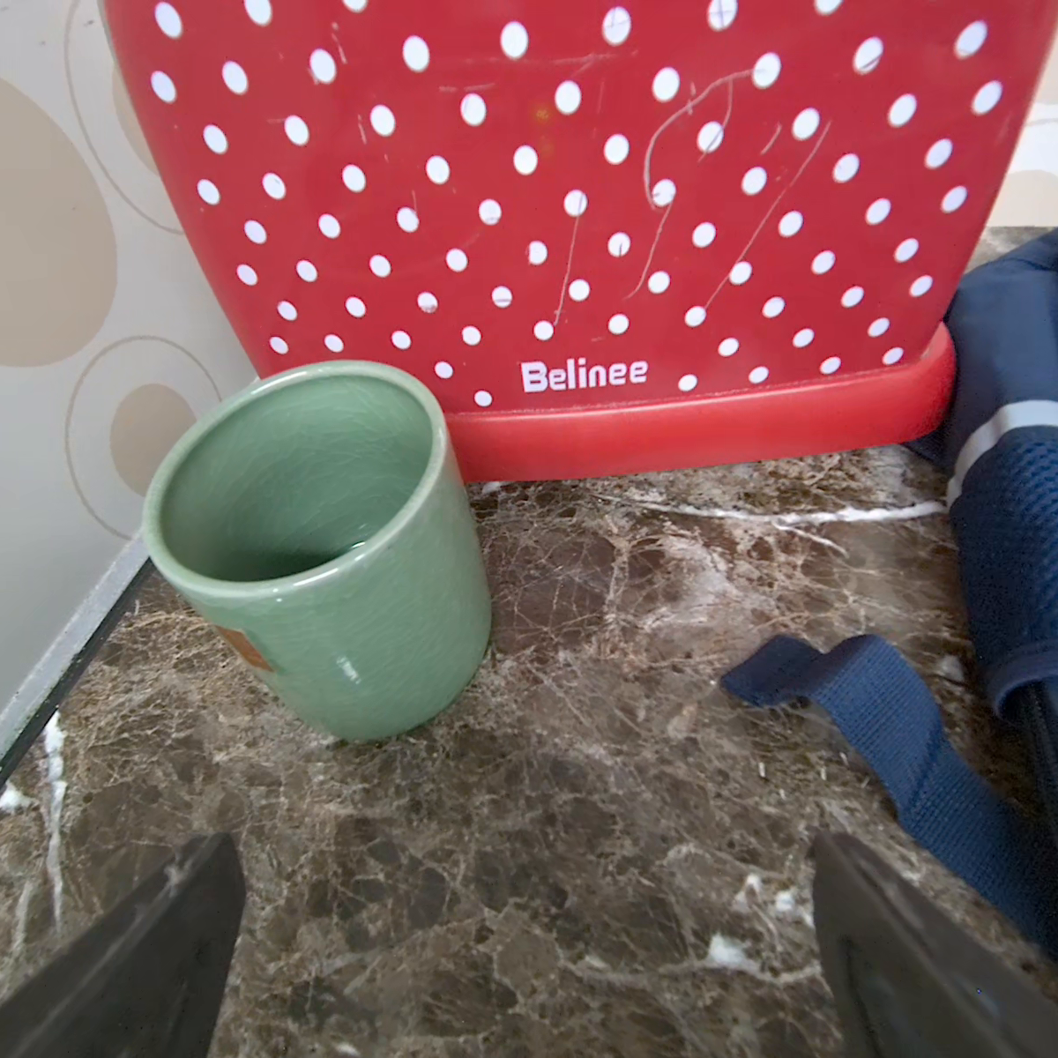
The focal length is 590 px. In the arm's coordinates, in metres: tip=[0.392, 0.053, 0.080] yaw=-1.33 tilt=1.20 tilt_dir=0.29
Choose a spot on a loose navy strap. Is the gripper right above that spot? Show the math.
Loose navy strap: pixel (898, 724)
Going straight down, the gripper lands at: (553, 944)
Offset right in the image: about 0.096 m
Offset up in the image: about 0.042 m
Image right, in the arm's axes = (cos(yaw), sin(yaw)) = (cos(-1.33), sin(-1.33)) = (0.238, -0.971)
Image up, in the arm's axes = (-sin(yaw), cos(yaw)) = (0.971, 0.238)
Move = offset right * image right + offset up * image up = 0.096 * (0.238, -0.971) + 0.042 * (0.971, 0.238) = (0.064, -0.083) m
New position = tip + move = (0.392, 0.053) + (0.064, -0.083) = (0.456, -0.030) m
Distance to move = sqrt(0.064^2 + (-0.083)^2) = 0.105 m
Lined up (within 0.02 m)? 0.105 >= 0.02, so no
